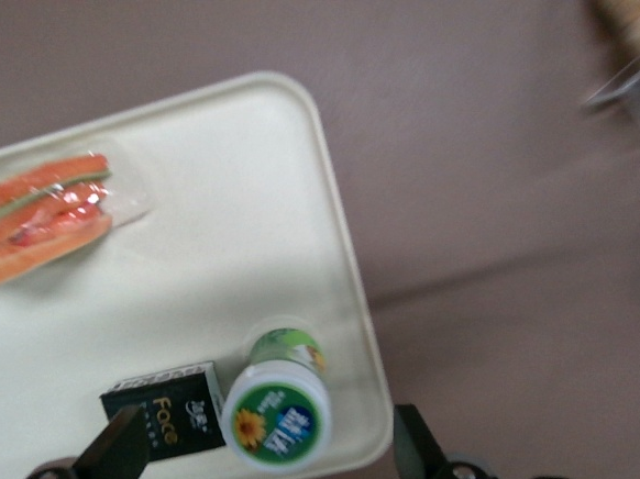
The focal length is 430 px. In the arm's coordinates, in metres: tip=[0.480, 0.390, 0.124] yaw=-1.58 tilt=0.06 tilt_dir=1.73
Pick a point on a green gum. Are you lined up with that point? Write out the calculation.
Green gum: at (277, 415)
Where the gripper would land: (298, 315)
Error right in the image ≈ -0.006 m
Error up in the image ≈ -0.030 m
Image right, in the arm's axes = (cos(yaw), sin(yaw)) = (cos(-1.58), sin(-1.58)) = (-0.009, -1.000)
Image up, in the arm's axes = (-sin(yaw), cos(yaw)) = (1.000, -0.009)
Move = error right × image right + error up × image up = -0.006 × (-0.009, -1.000) + (-0.030) × (1.000, -0.009) = (-0.030, 0.006) m
Target = tip + move = (0.480, 0.390) + (-0.030, 0.006) = (0.450, 0.396) m
Distance to move = √((-0.030)² + 0.006²) = 0.031 m
Lined up (within 0.02 m)? 0.031 ≥ 0.02, so no
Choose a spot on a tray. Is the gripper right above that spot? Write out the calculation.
Tray: at (219, 209)
Where the gripper would land: (298, 315)
Error right in the image ≈ -0.052 m
Error up in the image ≈ 0.073 m
Image right, in the arm's axes = (cos(yaw), sin(yaw)) = (cos(-1.58), sin(-1.58)) = (-0.009, -1.000)
Image up, in the arm's axes = (-sin(yaw), cos(yaw)) = (1.000, -0.009)
Move = error right × image right + error up × image up = -0.052 × (-0.009, -1.000) + 0.073 × (1.000, -0.009) = (0.073, 0.051) m
Target = tip + move = (0.480, 0.390) + (0.073, 0.051) = (0.553, 0.441) m
Distance to move = √(0.073² + 0.051²) = 0.089 m
Lined up (within 0.02 m)? 0.089 ≥ 0.02, so no
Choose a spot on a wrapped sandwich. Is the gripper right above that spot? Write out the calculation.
Wrapped sandwich: at (26, 220)
Where the gripper would land: (298, 315)
Error right in the image ≈ -0.140 m
Error up in the image ≈ 0.069 m
Image right, in the arm's axes = (cos(yaw), sin(yaw)) = (cos(-1.58), sin(-1.58)) = (-0.009, -1.000)
Image up, in the arm's axes = (-sin(yaw), cos(yaw)) = (1.000, -0.009)
Move = error right × image right + error up × image up = -0.140 × (-0.009, -1.000) + 0.069 × (1.000, -0.009) = (0.070, 0.139) m
Target = tip + move = (0.480, 0.390) + (0.070, 0.139) = (0.550, 0.529) m
Distance to move = √(0.070² + 0.139²) = 0.156 m
Lined up (within 0.02 m)? 0.156 ≥ 0.02, so no
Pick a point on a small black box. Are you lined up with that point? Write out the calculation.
Small black box: at (167, 415)
Where the gripper would land: (298, 315)
Error right in the image ≈ -0.084 m
Error up in the image ≈ -0.059 m
Image right, in the arm's axes = (cos(yaw), sin(yaw)) = (cos(-1.58), sin(-1.58)) = (-0.009, -1.000)
Image up, in the arm's axes = (-sin(yaw), cos(yaw)) = (1.000, -0.009)
Move = error right × image right + error up × image up = -0.084 × (-0.009, -1.000) + (-0.059) × (1.000, -0.009) = (-0.058, 0.085) m
Target = tip + move = (0.480, 0.390) + (-0.058, 0.085) = (0.422, 0.475) m
Distance to move = √((-0.058)² + 0.085²) = 0.103 m
Lined up (within 0.02 m)? 0.103 ≥ 0.02, so no
